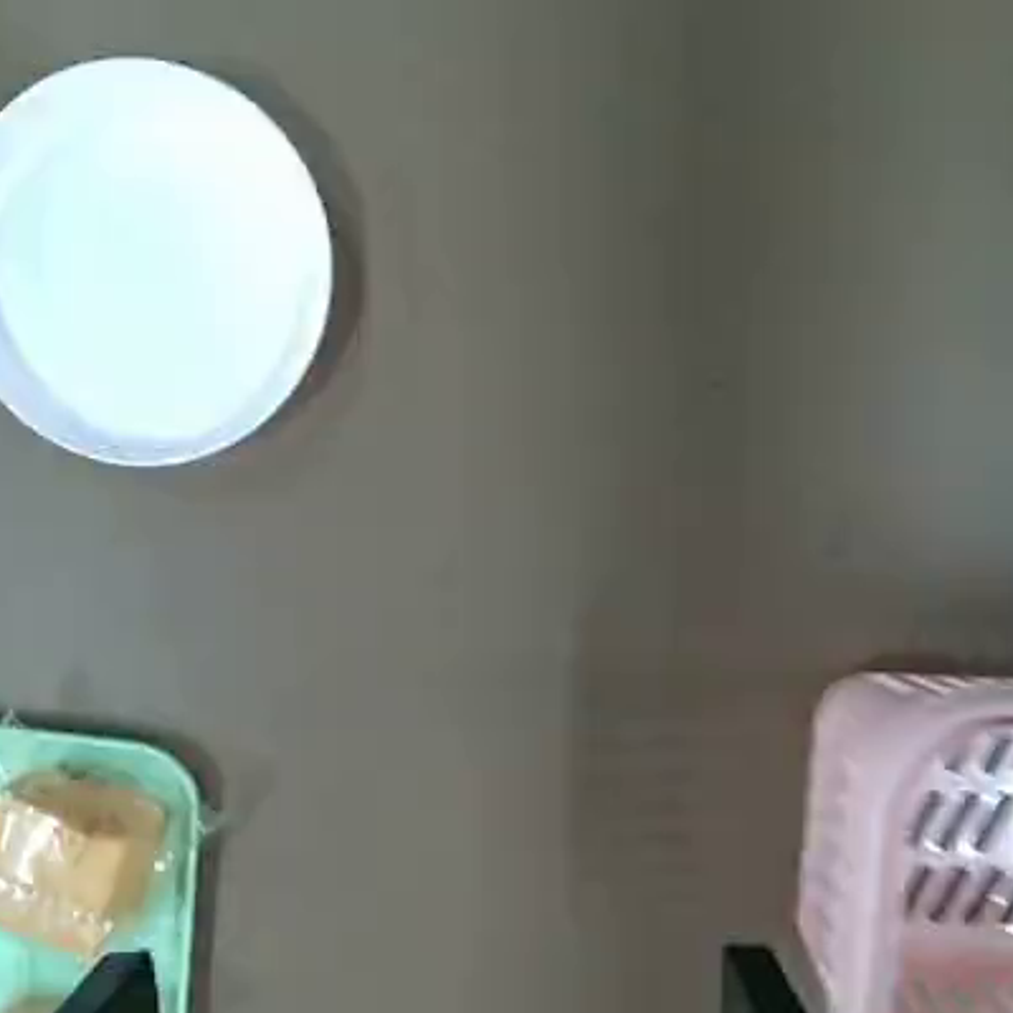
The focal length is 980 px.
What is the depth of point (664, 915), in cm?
51.7
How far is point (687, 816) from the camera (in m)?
0.51
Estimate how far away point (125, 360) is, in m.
0.48
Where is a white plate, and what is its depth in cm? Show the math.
Pixel: (135, 251)
Endpoints: (138, 59), (138, 464)
Apparent span = 464 - 59 = 405 px
Real span ≈ 18.4 cm
Depth = focal length × real span / apparent span = 980 × 18.4 / 405 = 44.5 cm
